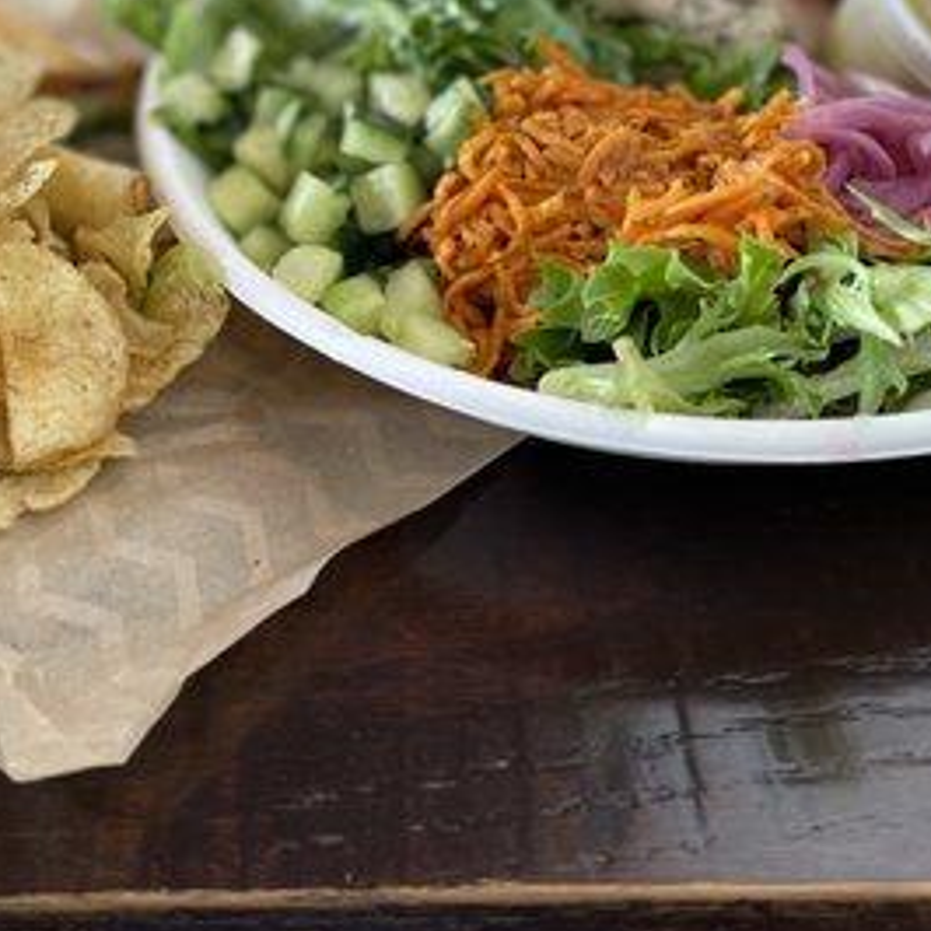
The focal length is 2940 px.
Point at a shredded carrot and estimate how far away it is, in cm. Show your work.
Position in the image: (610, 190)
Edges: (421, 229), (817, 148)
Size in the image = √((817 - 421)² + (229 - 148)²) = 404 px
Physical size ≈ 8.3 cm
Depth = focal length × physical size / size in the image = 2940 × 8.3 / 404 = 60.4 cm
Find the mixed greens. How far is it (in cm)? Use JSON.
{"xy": [694, 316], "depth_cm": 58.2}
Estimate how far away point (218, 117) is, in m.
0.68
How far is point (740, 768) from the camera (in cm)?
52.9
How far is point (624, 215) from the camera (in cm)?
59.5
